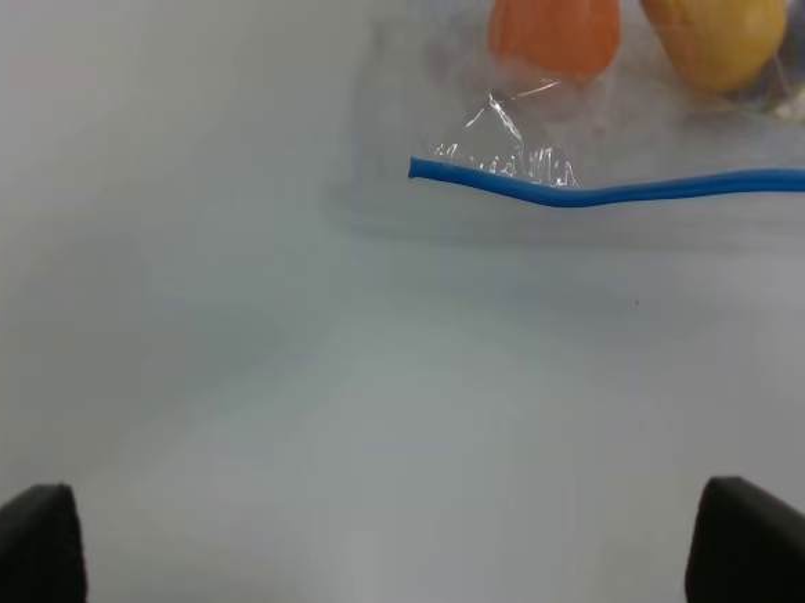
finger-to-blue strip gap (mm): 442
the bag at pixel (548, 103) sideways distance from gripper (mm; positive means right): 109
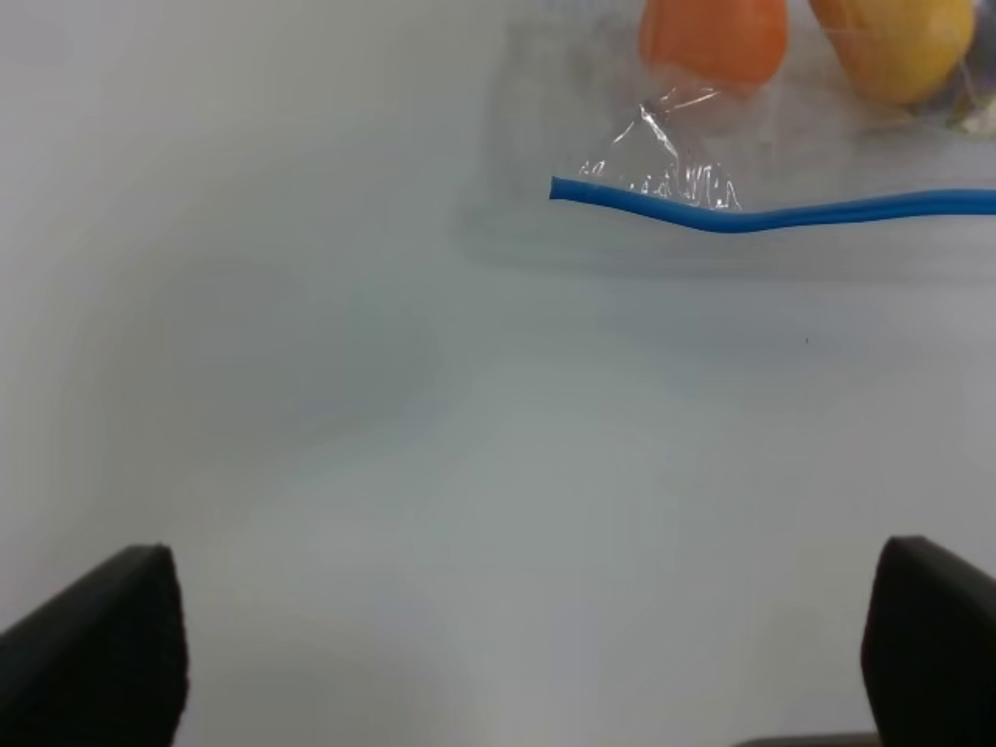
finger-to-bag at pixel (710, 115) gap (mm): 447
